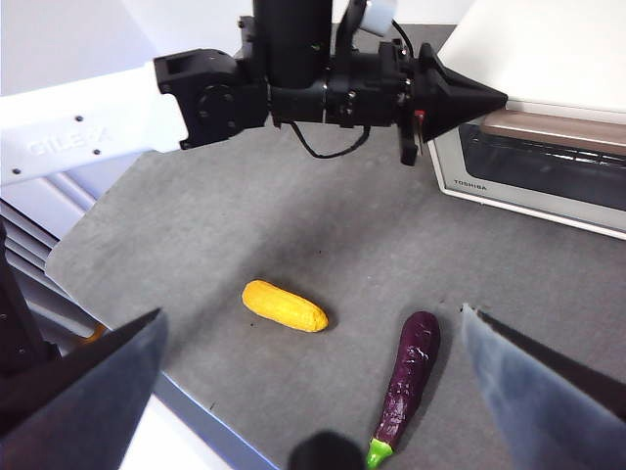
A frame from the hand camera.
The corn cob has a depth from the camera of 55.9 cm.
The oven has a depth from the camera of 45.0 cm.
The corn cob measures 4.2 cm across.
